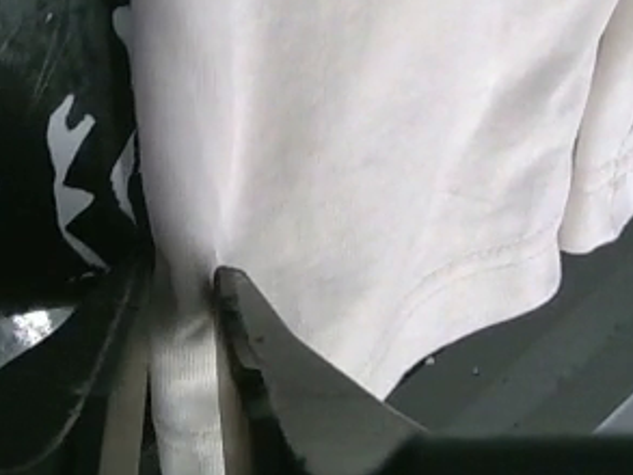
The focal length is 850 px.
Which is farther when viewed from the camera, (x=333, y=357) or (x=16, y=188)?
(x=333, y=357)

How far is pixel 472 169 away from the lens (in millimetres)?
198

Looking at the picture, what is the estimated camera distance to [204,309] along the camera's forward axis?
0.511 feet

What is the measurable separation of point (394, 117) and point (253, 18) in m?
0.04

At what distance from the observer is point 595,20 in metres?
0.20

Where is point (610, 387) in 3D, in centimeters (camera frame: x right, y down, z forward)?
(11.3, 5.8, 35.3)

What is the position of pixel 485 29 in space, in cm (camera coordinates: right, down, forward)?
(3.4, -4.3, 17.7)

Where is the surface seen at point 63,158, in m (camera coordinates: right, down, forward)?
(-0.039, -0.012, 0.127)

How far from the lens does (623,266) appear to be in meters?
0.30

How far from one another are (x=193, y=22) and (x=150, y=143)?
0.02 meters

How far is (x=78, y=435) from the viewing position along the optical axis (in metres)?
0.07

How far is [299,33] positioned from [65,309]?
0.203 ft

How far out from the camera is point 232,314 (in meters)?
0.12

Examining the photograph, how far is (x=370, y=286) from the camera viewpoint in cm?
18.9

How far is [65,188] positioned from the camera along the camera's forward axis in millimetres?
130

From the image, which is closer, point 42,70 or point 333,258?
point 42,70

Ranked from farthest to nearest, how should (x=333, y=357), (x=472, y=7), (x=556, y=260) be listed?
(x=556, y=260) > (x=333, y=357) > (x=472, y=7)

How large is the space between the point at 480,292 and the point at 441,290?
0.055ft

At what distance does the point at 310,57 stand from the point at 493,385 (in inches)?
6.34

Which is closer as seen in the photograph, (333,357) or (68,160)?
(68,160)

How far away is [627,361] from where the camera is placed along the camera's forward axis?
13.83 inches

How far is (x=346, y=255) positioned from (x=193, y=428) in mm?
47

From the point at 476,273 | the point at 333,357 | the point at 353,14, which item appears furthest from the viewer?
the point at 476,273
